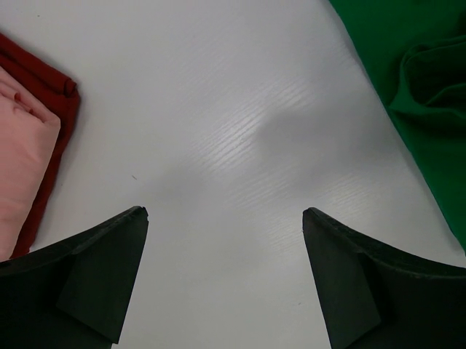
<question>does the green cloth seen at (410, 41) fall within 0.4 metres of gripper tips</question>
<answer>Yes.</answer>
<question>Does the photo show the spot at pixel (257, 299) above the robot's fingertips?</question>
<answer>No.</answer>
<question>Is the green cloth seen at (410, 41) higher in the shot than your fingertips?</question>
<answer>Yes.</answer>
